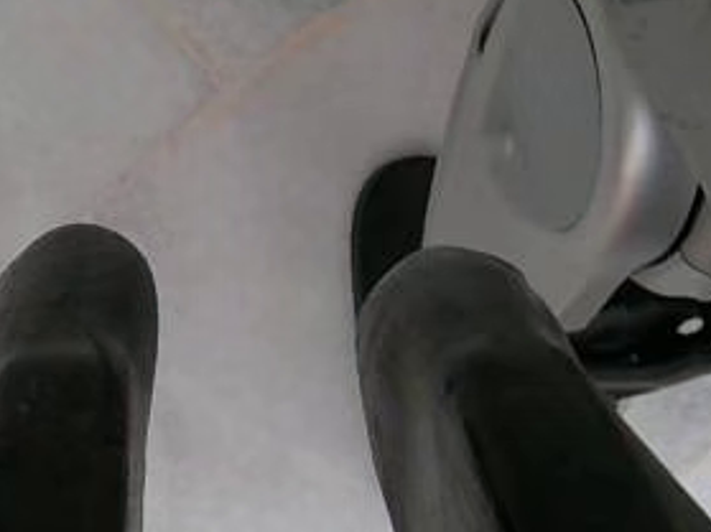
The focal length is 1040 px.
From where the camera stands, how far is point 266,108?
0.559m

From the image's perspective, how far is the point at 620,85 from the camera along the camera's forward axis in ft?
0.794

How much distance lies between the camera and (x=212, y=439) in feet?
1.891

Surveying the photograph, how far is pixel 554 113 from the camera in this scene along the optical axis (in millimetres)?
275

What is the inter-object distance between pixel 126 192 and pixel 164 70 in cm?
7.0

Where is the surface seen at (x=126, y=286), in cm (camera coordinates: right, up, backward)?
(-2.1, -0.2, -9.3)

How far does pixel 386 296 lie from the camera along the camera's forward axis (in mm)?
102

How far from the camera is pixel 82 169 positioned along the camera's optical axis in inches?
21.83

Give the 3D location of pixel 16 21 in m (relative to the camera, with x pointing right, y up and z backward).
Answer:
(-0.183, 0.133, -0.542)

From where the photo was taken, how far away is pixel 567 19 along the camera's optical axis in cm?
26.2

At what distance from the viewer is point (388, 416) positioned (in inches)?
3.68

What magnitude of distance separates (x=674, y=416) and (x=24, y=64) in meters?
0.405

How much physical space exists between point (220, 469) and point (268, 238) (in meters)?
0.133

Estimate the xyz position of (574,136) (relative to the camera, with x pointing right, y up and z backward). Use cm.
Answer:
(5.3, 3.2, -26.6)

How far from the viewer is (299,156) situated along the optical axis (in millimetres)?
564
